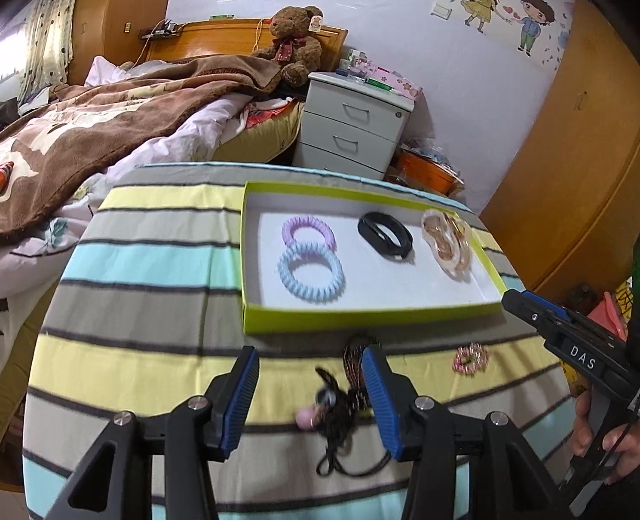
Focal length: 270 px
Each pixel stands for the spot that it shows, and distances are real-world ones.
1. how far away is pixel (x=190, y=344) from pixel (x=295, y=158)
104 centimetres
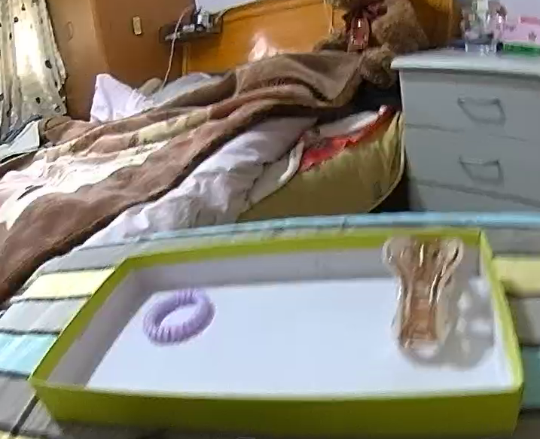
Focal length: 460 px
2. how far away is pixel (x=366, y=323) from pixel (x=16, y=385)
27 centimetres
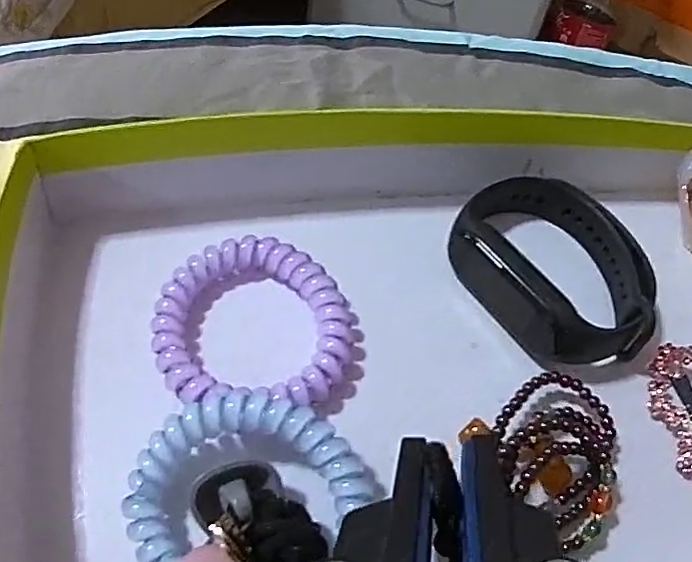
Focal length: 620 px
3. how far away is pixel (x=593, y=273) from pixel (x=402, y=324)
7 centimetres
